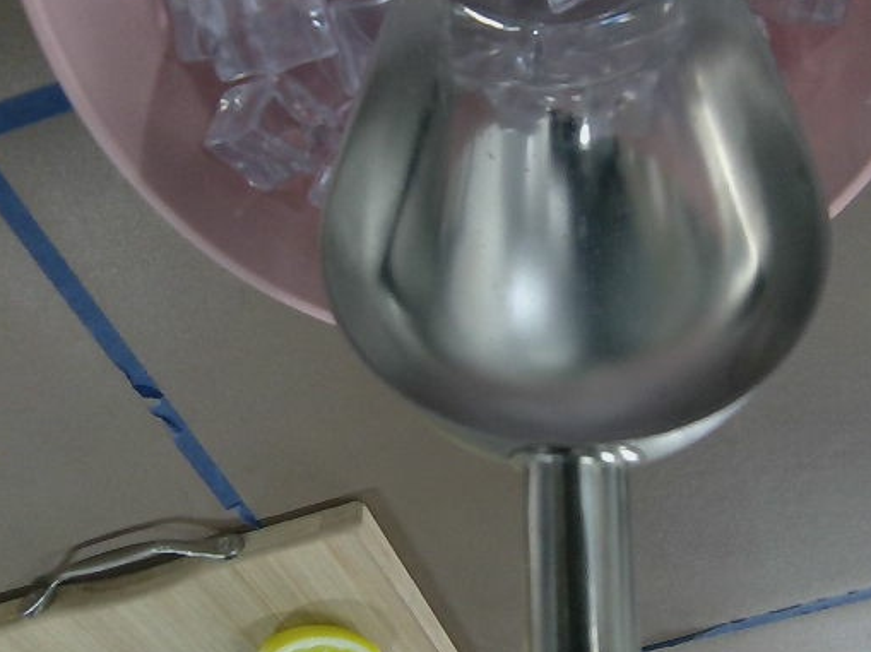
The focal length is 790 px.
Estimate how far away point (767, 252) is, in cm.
11.8
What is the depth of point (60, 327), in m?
0.316
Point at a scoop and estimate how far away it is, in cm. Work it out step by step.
Pixel: (574, 245)
Endpoints: (337, 320), (806, 320)
Apparent size = 806 - 337 = 469 px
Real size ≈ 7.2 cm
Distance = focal length × real size / apparent size = 790 × 7.2 / 469 = 12.1 cm
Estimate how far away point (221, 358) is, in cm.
33.0
